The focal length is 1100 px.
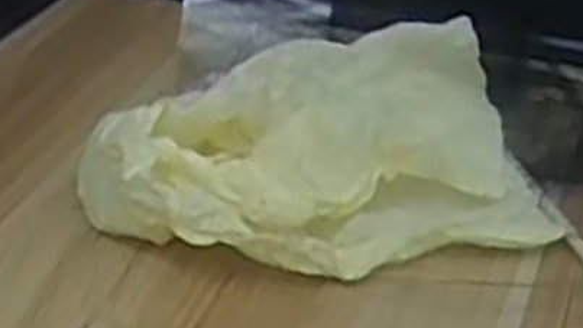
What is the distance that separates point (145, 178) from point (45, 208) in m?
0.098

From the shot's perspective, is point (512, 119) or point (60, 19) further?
point (60, 19)

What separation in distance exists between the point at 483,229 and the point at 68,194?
190 mm

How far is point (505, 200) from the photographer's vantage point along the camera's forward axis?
492mm

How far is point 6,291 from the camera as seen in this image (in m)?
0.462

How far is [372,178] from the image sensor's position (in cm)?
47.8

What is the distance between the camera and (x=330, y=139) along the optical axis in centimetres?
48.0

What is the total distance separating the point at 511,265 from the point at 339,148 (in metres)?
0.089

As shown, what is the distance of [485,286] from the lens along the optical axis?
0.455 metres

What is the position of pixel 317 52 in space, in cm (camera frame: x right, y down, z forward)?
(1.2, -5.2, 51.9)

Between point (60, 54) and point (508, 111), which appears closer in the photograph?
point (508, 111)

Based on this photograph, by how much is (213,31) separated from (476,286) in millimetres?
241

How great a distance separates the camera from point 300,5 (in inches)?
24.04

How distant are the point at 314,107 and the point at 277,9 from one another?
0.128m

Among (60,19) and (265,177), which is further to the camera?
(60,19)

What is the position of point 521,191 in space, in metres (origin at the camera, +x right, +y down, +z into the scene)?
(0.103, 0.012, 0.493)

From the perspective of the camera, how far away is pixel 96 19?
675 mm

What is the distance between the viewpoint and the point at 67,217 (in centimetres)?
50.0

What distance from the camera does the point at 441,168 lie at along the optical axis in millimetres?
481

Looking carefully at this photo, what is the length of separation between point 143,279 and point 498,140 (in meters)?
0.178

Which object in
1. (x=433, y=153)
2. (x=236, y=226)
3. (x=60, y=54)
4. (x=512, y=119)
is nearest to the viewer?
(x=236, y=226)

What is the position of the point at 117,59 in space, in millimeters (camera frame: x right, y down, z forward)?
(-100, -60, 638)

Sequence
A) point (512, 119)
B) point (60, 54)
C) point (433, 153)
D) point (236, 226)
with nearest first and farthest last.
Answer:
point (236, 226) → point (433, 153) → point (512, 119) → point (60, 54)
